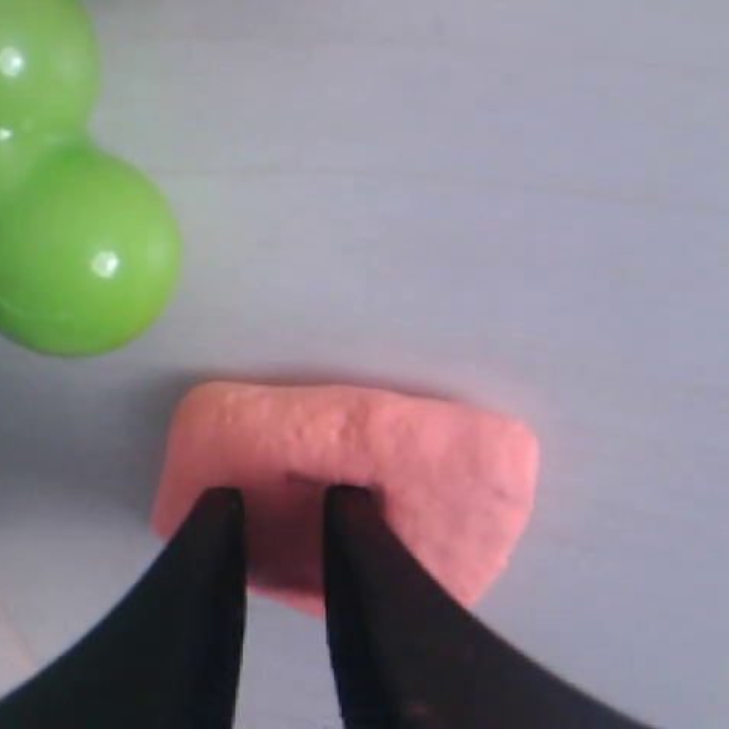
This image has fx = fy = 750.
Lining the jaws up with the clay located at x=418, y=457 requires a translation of 1.9 cm right and 1.7 cm up.
